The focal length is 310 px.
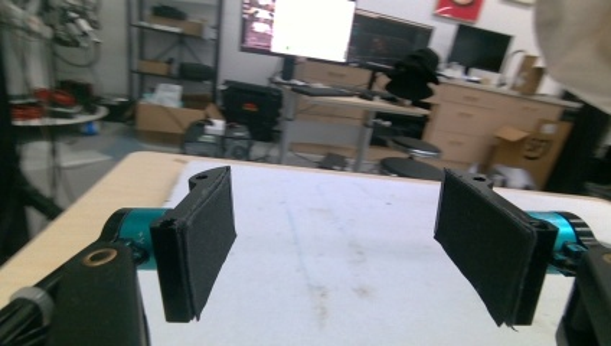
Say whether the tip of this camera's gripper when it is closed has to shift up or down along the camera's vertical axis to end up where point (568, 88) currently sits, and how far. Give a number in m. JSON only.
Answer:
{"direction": "up", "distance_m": 0.083}

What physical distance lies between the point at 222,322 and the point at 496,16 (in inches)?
163.66

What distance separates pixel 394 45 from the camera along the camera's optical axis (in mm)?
1958

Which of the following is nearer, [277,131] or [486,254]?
[486,254]

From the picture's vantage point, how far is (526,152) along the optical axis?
8.961ft

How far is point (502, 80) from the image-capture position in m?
3.460

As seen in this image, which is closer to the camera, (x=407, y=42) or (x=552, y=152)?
(x=407, y=42)

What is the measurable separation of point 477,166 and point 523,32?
1.640 m

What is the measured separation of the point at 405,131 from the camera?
2.977 meters

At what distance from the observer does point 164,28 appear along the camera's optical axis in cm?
267.5

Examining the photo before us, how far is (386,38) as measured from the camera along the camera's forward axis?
6.344 feet

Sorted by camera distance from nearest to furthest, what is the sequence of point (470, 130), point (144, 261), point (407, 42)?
1. point (144, 261)
2. point (407, 42)
3. point (470, 130)

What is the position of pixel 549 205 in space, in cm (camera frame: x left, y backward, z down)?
(-43.4, -54.6, 6.0)

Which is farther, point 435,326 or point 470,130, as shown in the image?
point 470,130

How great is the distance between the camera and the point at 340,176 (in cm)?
49.2

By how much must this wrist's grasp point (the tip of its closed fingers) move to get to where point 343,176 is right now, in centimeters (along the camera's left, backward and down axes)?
(-5.2, -38.2, 0.1)

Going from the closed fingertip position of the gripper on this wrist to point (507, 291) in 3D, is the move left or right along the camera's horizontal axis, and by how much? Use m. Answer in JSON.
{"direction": "right", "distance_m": 0.037}

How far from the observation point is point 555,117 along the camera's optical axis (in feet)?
10.318

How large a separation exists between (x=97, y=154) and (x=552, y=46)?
2364mm

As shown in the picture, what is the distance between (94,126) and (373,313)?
2753 millimetres

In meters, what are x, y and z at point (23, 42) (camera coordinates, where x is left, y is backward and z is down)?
(1.885, -2.085, -0.869)

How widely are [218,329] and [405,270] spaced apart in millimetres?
173

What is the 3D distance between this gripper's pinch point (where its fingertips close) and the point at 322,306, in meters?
0.144

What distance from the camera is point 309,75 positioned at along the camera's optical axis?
2557 mm

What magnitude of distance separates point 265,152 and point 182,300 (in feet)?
8.733

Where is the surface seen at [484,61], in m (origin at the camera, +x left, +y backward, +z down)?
(-1.978, -3.388, -1.209)

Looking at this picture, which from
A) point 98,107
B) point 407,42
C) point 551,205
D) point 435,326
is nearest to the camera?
point 435,326
